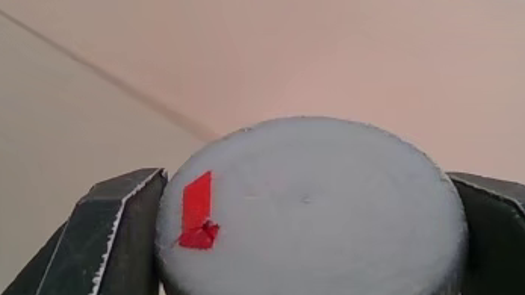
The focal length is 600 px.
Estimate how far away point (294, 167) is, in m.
0.098
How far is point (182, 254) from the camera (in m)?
0.084
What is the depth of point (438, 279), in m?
0.079
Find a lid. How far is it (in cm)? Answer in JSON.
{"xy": [309, 239], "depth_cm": 8.5}
